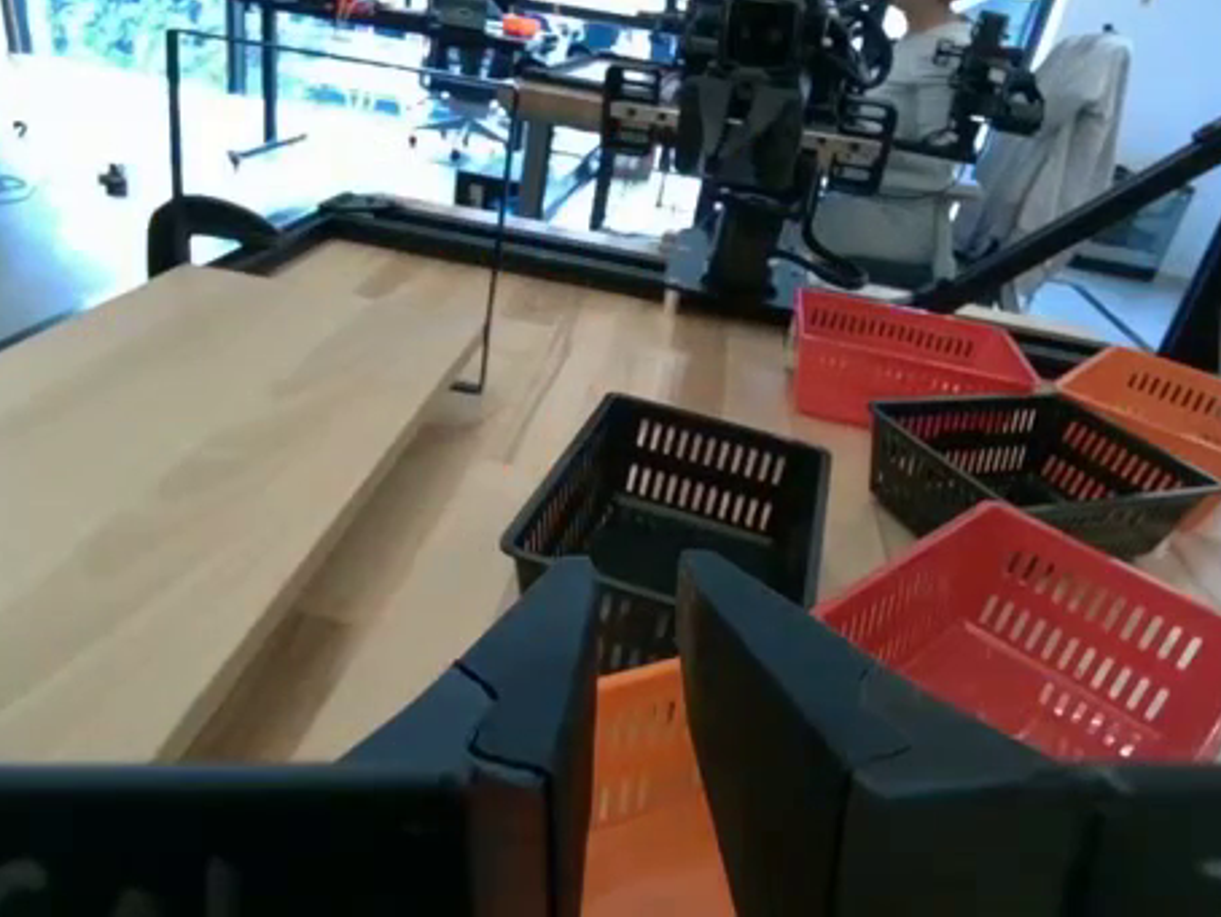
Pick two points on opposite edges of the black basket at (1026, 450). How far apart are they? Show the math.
Physical size ≈ 18.2 cm
Opposite edges: (875, 452), (1220, 490)
Apparent size = √((1220 - 875)² + (490 - 452)²) = 347 px
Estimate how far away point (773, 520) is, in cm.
44.9
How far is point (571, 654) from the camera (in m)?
0.076
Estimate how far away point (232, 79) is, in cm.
379.9
